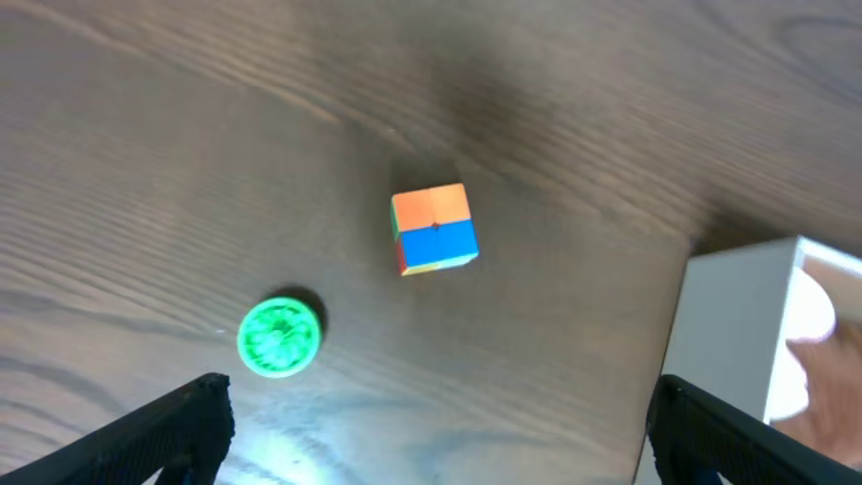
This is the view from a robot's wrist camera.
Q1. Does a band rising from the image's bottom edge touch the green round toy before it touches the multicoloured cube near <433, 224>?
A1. yes

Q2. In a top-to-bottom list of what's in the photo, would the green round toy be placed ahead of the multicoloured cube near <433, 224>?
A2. no

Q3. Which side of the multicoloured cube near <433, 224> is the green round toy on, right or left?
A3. left

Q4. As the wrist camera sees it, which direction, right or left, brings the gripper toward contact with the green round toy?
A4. left

